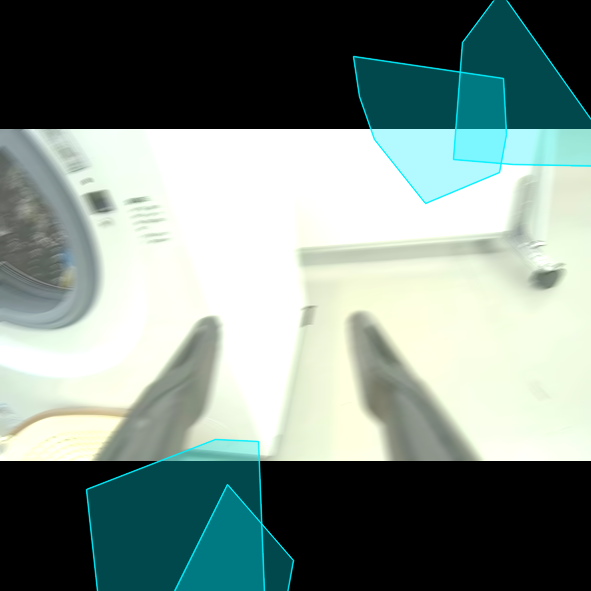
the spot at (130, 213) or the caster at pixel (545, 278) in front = spot at (130, 213)
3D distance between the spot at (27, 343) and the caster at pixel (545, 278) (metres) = 1.090
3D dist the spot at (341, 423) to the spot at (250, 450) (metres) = 0.175
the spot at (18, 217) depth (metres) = 0.492
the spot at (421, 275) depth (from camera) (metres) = 0.940
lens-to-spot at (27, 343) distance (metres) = 0.489
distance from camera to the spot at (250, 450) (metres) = 0.538
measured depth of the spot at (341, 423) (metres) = 0.609
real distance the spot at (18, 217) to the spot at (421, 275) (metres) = 0.931
